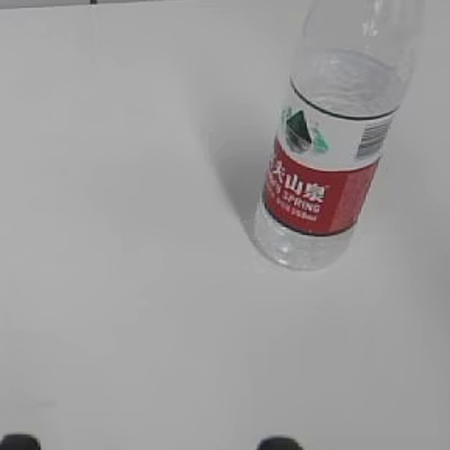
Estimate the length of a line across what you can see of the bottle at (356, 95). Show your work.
Actual size ~ 5.8 cm
Endpoints: (289, 79), (400, 106)
Apparent size = sqrt((400 - 289)**2 + (106 - 79)**2) = 114 px
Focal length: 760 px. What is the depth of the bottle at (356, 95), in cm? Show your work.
Depth = focal length * actual size / apparent size = 760 * 5.8 / 114 = 38.7 cm
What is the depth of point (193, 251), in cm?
49.4
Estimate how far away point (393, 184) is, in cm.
55.0
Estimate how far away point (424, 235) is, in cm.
51.5
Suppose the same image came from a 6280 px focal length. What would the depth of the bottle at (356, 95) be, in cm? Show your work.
Depth = focal length * actual size / apparent size = 6280 * 5.8 / 114 = 319.5 cm
